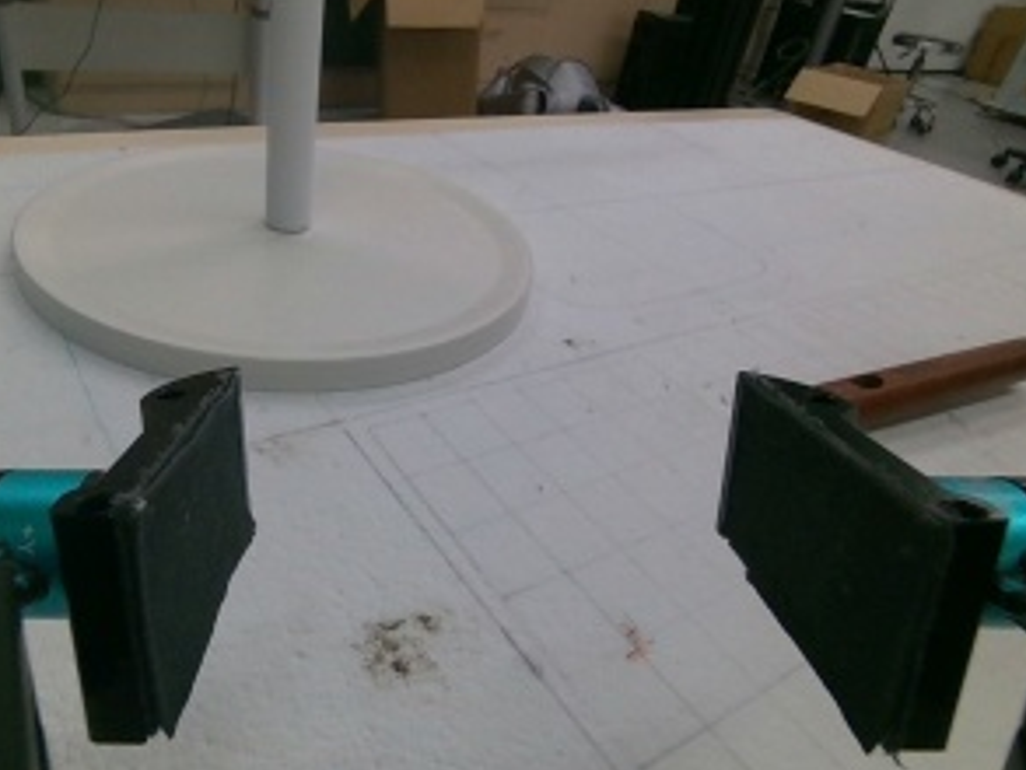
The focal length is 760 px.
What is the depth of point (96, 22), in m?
1.761
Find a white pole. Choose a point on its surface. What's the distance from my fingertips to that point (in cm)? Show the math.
Where the fingertips would meet: at (478, 435), depth ≈ 11.4 cm
White pole: at (285, 36), depth ≈ 27.8 cm
Ahead = object depth − fingertip depth = 27.8 − 11.4 = 16.4 cm
Right of the fingertips ≈ -5.7 cm
Down from the fingertips ≈ -13.5 cm
Distance = √(ahead² + right² + down²) = √(16.4² + (-5.7)² + (-13.5)²) = 22.0 cm
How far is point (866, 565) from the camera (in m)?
0.076
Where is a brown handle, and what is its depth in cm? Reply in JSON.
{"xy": [915, 390], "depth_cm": 26.7}
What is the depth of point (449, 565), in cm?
19.4
